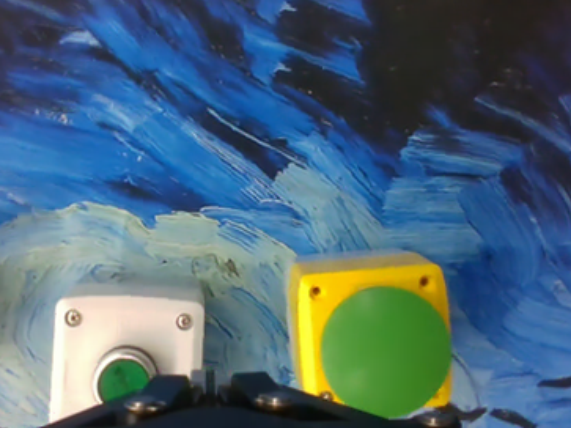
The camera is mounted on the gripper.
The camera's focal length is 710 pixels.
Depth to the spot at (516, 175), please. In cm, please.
Roughly 42.5 centimeters

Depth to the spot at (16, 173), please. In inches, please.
Roughly 15.1 inches

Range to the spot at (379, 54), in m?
Roughly 0.409 meters

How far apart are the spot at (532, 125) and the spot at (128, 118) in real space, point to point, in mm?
Roughly 233 millimeters

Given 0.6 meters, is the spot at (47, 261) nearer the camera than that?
Yes

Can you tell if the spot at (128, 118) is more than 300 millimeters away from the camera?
Yes

